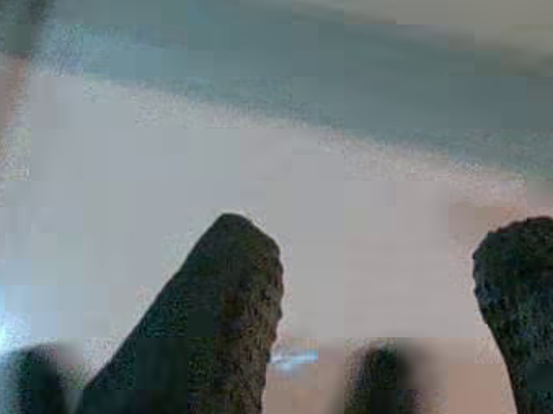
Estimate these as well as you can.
I want to know how far the spot at pixel x=428, y=385 is from the camera. Answer in a sentence.
The range from the camera to the spot at pixel x=428, y=385 is 60.9 centimeters.
Along the viewing direction, how far away is the spot at pixel x=22, y=237? Answer in a sentence.
Relative to the camera, the spot at pixel x=22, y=237 sits at a depth of 70.7 centimeters.
Give the 3D distance separating the spot at pixel x=134, y=338 and the spot at pixel x=22, y=237. Answer in a sentence.
Between the spot at pixel x=134, y=338 and the spot at pixel x=22, y=237, the distance is 68.1 centimeters.
In this picture, how far from the camera is the spot at pixel x=256, y=284? Answer in a sentence.
In this image, the depth of the spot at pixel x=256, y=284 is roughly 8.6 centimeters.
Is the camera closer to the spot at pixel x=134, y=338 than to the spot at pixel x=5, y=198? True or false?
true
Which sits in front relative to the camera, the spot at pixel x=160, y=339 or the spot at pixel x=377, y=347? Answer in a sentence.
Of the two, the spot at pixel x=160, y=339 and the spot at pixel x=377, y=347, the one nearest the camera is the spot at pixel x=160, y=339.
